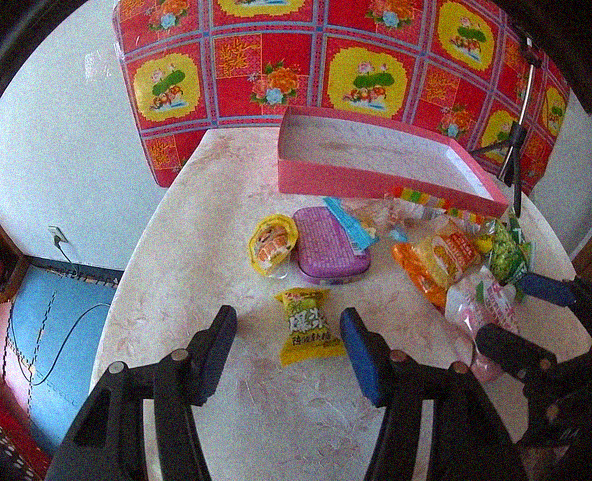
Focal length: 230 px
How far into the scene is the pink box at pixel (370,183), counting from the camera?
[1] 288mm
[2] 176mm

2

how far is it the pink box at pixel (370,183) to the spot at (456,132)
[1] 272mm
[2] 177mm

1

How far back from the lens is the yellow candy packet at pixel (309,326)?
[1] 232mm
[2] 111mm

2

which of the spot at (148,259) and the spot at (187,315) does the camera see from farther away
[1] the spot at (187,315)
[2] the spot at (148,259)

2

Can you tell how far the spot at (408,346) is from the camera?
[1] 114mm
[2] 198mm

1

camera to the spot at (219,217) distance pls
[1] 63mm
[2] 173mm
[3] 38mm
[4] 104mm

2

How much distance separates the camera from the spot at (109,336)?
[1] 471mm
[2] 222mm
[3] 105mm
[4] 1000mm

3

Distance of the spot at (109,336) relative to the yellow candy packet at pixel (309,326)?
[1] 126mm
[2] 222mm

1

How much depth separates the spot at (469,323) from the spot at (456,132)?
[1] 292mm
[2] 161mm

2

